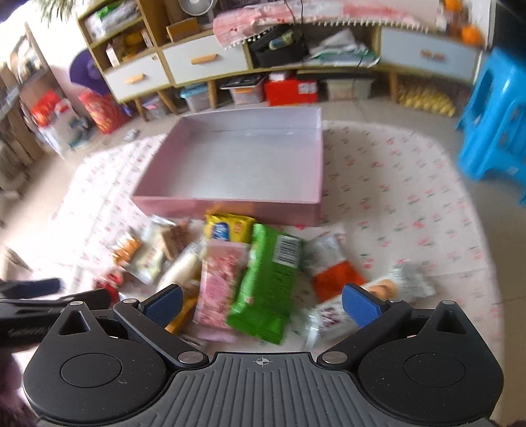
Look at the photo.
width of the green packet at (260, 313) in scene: 4.6 cm
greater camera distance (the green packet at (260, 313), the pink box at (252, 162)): the pink box
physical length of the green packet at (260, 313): 10.2 cm
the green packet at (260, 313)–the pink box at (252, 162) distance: 23.4 cm
